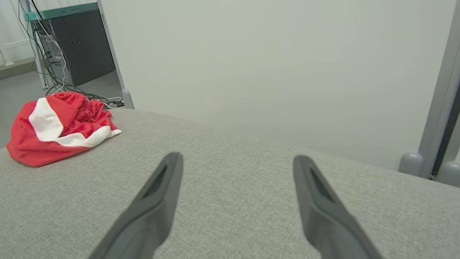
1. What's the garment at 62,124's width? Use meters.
The garment at 62,124 has a width of 0.166 m.
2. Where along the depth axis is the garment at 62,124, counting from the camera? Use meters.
Measured from the camera, the garment at 62,124 is 0.425 m away.
